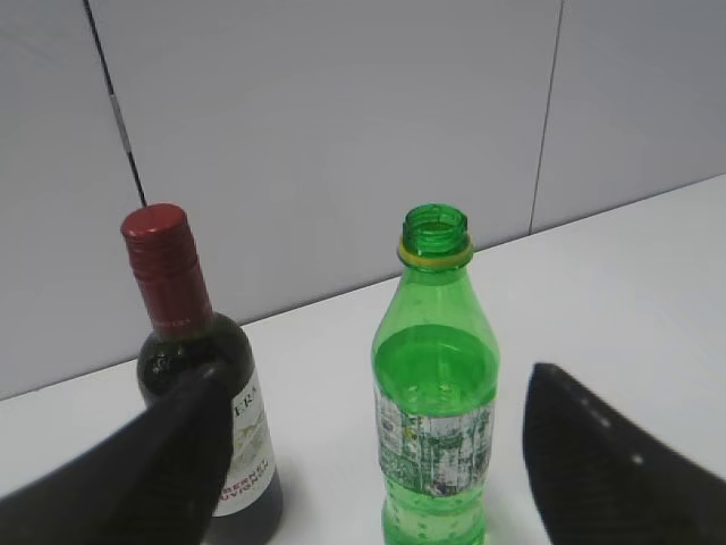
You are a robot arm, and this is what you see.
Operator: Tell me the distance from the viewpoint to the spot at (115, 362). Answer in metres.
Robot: 0.515
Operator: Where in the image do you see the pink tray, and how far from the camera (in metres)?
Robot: pink tray not visible
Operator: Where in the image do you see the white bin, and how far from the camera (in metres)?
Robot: not in view
